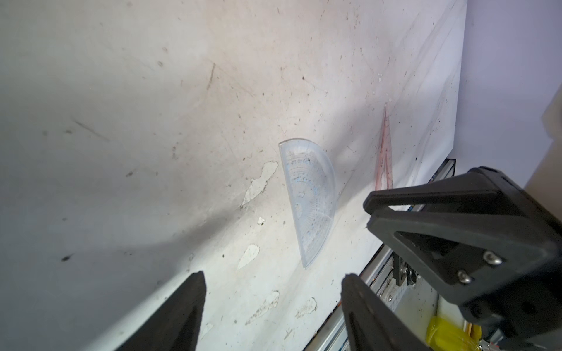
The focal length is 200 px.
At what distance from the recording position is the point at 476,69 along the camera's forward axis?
0.449 meters

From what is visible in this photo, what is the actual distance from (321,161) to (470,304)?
140mm

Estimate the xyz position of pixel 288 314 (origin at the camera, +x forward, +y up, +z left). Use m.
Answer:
(0.167, -0.112, -0.010)

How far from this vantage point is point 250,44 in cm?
11.4

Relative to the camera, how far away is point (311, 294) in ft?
0.607

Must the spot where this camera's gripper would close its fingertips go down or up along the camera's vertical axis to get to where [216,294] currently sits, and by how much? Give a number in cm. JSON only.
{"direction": "down", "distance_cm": 1.9}

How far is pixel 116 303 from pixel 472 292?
0.214 metres

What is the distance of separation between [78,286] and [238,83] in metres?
0.113

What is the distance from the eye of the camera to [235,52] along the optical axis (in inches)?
4.29

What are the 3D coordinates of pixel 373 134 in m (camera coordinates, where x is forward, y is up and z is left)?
(0.223, 0.042, -0.110)

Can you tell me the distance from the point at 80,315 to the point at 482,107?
710mm

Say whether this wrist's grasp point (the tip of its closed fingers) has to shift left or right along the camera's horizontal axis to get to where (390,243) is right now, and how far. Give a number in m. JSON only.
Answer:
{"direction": "right", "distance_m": 0.086}

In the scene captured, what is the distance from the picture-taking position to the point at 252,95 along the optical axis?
0.390 feet

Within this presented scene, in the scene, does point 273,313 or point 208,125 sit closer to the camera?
point 208,125

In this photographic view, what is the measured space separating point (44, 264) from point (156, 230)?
0.119ft

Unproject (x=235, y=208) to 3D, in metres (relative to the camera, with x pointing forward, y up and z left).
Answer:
(0.121, -0.020, 0.026)

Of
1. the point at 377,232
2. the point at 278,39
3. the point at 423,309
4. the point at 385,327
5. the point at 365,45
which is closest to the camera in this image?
the point at 385,327

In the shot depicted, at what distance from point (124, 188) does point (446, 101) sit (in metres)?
0.561

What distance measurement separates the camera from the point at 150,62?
0.086m

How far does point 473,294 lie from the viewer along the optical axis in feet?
0.444

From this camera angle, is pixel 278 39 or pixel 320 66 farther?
pixel 320 66

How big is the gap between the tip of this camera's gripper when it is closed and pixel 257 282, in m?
0.053

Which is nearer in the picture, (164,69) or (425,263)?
(164,69)

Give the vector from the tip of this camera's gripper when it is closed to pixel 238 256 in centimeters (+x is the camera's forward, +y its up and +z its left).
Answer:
(3.2, 0.0, 2.5)

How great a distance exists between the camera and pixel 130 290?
92mm

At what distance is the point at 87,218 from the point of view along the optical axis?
3.11 inches

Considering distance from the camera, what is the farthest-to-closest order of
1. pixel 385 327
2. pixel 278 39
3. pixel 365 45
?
pixel 365 45 > pixel 278 39 > pixel 385 327
